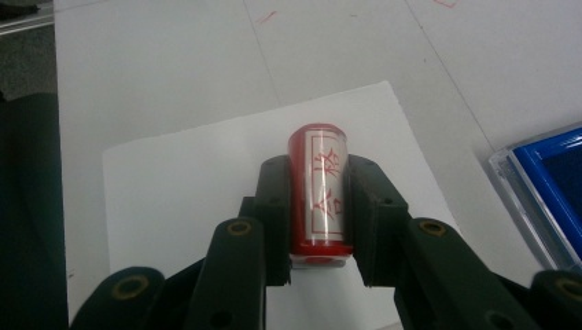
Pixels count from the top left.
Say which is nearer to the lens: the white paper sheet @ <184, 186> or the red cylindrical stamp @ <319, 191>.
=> The red cylindrical stamp.
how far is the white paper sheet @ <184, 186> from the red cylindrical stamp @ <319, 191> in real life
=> 7.2 cm.
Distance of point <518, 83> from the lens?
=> 15.5 cm.
